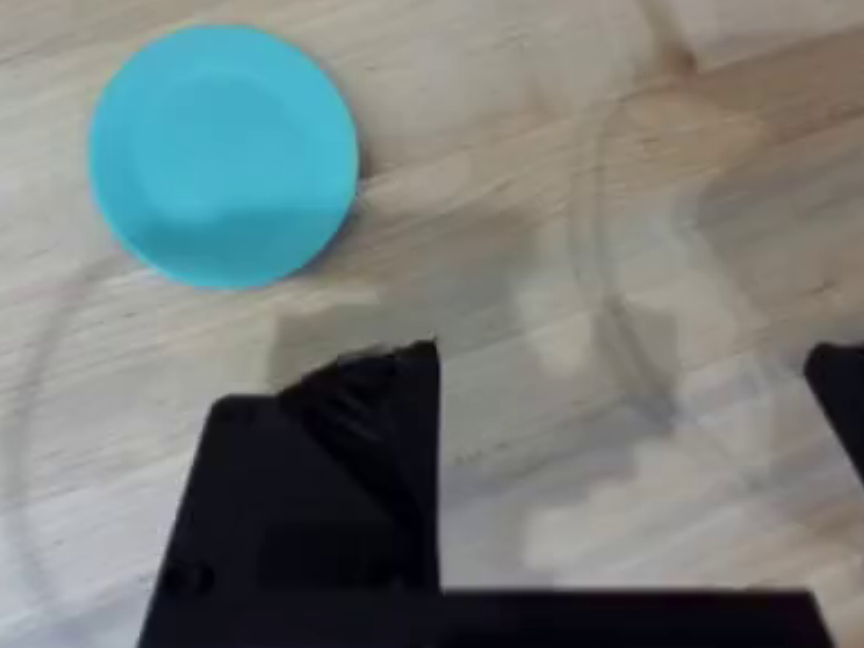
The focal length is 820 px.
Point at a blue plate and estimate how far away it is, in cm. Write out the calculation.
Position in the image: (223, 129)
Edge pixels: (91, 157), (356, 157)
Apparent span = 356 - 91 = 265 px
Physical span ≈ 11.4 cm
Depth = focal length · physical span / apparent span = 820 · 11.4 / 265 = 35.3 cm
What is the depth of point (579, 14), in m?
0.39
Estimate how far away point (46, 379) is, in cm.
35.7
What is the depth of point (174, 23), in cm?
36.4
